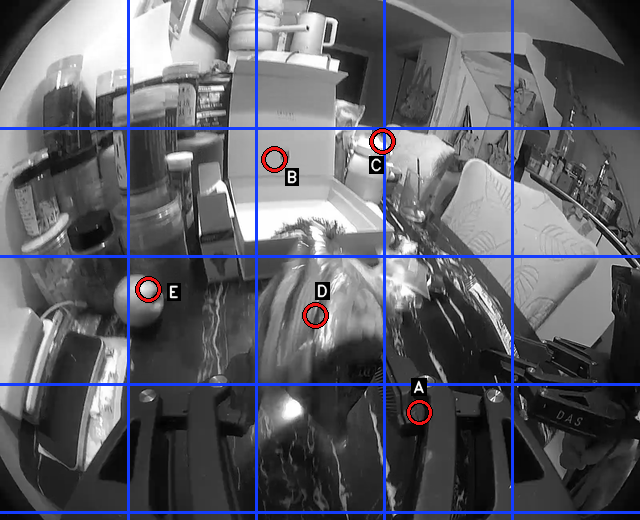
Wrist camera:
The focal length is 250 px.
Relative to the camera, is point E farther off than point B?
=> no
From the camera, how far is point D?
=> 3.1 inches
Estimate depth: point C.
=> 18.9 inches
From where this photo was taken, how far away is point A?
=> 2.6 inches
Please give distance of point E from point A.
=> 9.8 inches
